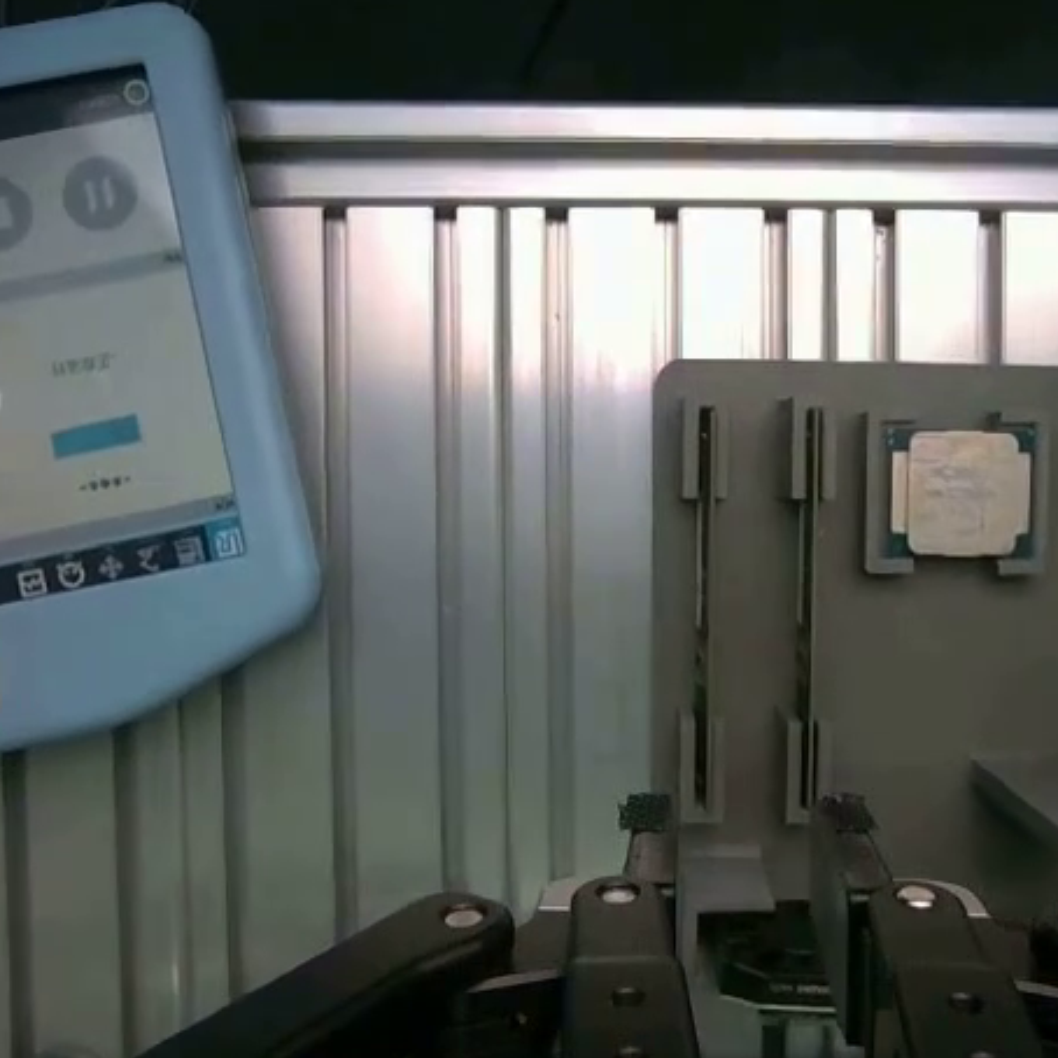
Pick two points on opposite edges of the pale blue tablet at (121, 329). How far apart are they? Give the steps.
Physical span ~ 23.0 cm
Opposite edges: (121, 10), (121, 721)
Span in pixels = 721 - 10 = 711 px
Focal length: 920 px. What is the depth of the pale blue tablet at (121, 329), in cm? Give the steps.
Depth = focal length * physical span / span in pixels = 920 * 23.0 / 711 = 29.8 cm
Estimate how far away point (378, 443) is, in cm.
33.1
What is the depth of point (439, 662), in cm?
33.4
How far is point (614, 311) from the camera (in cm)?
33.4
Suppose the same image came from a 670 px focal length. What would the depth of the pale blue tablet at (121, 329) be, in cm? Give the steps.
Depth = focal length * physical span / span in pixels = 670 * 23.0 / 711 = 21.7 cm
